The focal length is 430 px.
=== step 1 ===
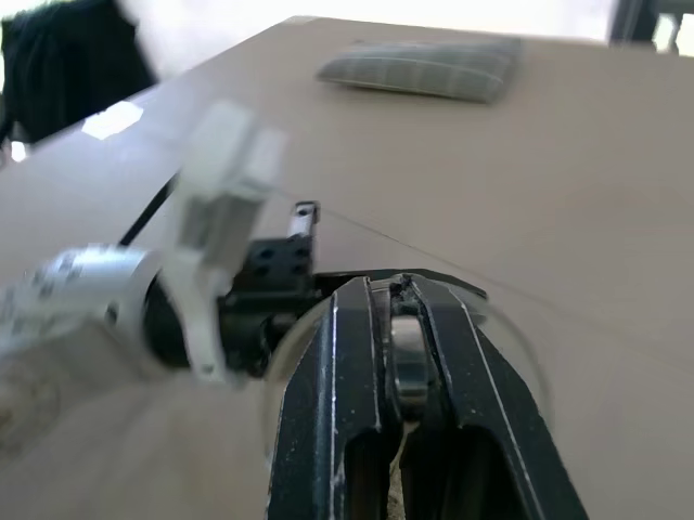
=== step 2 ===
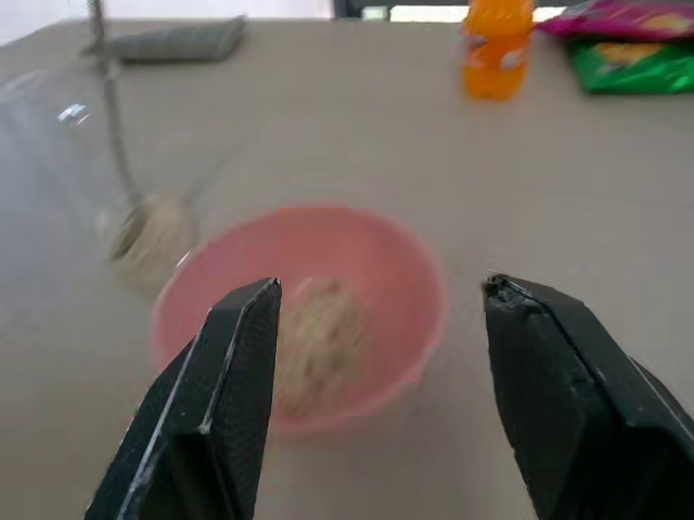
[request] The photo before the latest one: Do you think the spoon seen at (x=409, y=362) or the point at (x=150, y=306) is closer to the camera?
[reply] Depth-wise, of the spoon seen at (x=409, y=362) and the point at (x=150, y=306), the nearer is the spoon seen at (x=409, y=362).
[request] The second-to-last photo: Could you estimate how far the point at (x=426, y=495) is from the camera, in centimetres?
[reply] From where the picture was taken, the point at (x=426, y=495) is about 6.4 centimeters away.
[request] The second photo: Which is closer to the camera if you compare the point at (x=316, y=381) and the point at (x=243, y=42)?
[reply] Out of the point at (x=316, y=381) and the point at (x=243, y=42), closest to the camera is the point at (x=316, y=381).
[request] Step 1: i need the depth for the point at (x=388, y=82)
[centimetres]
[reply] Along the camera's viewing axis, the point at (x=388, y=82) is 47.7 centimeters out.
